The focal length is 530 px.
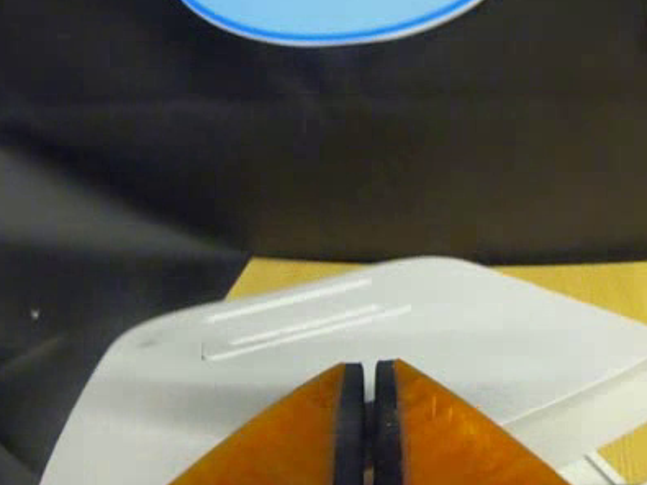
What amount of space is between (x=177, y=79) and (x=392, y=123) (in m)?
0.201

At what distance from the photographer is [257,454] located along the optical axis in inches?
4.30

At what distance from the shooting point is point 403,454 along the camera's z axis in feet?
0.354

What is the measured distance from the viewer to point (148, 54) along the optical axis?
0.425 metres

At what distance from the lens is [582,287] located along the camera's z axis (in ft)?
1.874

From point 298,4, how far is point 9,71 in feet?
1.118

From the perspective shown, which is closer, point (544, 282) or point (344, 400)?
point (344, 400)

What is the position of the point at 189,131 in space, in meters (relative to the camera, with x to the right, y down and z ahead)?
(-0.133, -0.118, 0.490)

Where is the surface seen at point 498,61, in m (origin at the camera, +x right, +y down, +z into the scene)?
(0.140, -0.161, 0.378)

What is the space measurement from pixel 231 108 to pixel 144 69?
0.093m

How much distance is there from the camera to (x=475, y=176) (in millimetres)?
481

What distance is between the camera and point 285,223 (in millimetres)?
575

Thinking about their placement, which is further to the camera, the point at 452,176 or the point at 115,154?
the point at 115,154

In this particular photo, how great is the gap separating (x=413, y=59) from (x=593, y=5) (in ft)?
0.507

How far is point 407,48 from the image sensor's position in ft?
1.255

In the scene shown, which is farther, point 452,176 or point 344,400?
point 452,176

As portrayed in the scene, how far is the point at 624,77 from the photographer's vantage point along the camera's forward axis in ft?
1.196
